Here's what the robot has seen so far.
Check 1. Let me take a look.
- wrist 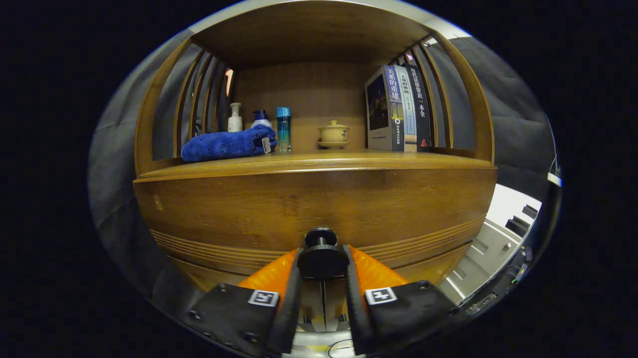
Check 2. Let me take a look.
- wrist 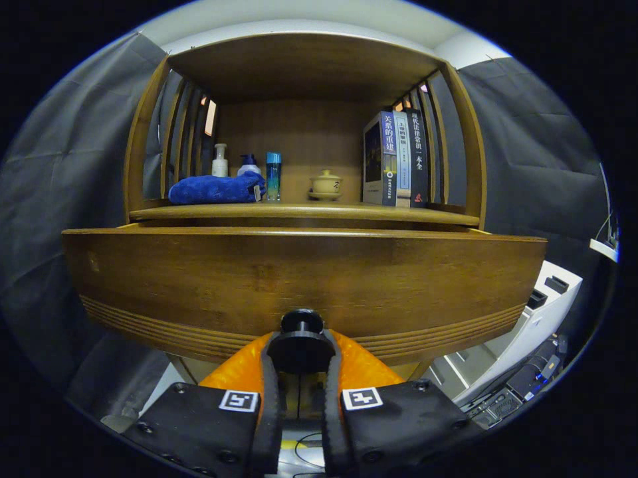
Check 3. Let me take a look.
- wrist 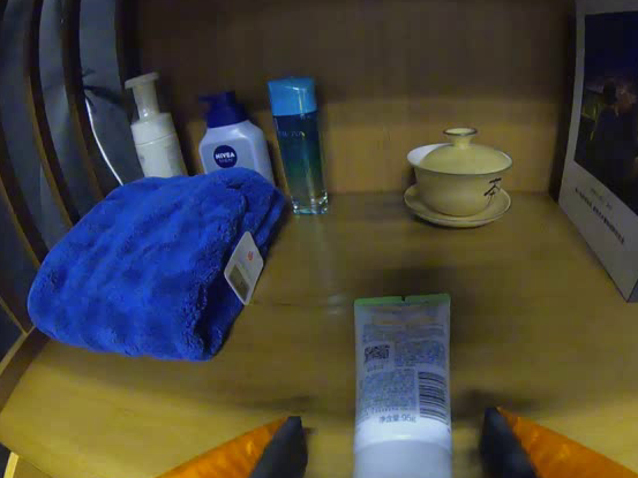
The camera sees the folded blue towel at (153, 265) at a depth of 22.4 centimeters.
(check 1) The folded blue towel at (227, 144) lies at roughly 23.7 centimeters from the camera.
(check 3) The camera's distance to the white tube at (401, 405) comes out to 13.0 centimeters.
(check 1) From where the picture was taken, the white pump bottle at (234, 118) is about 39.7 centimeters away.
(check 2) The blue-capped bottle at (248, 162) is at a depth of 53.1 centimeters.
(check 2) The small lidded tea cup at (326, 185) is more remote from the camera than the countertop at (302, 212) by 25.8 centimeters.
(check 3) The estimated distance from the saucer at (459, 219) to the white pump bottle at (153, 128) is 32.3 centimeters.
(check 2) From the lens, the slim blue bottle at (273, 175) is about 54.8 centimeters away.
